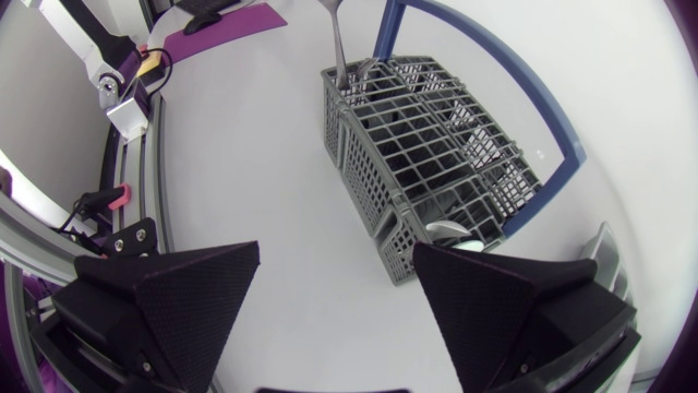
The camera sees the point at <533, 73> at a depth of 4.0 inches.
The segment joining the point at <271, 112> and the point at <291, 86> has a length of 2.8 inches.
The real-world distance between the point at <468, 122> and the point at <406, 132> is approximately 2.7 inches.
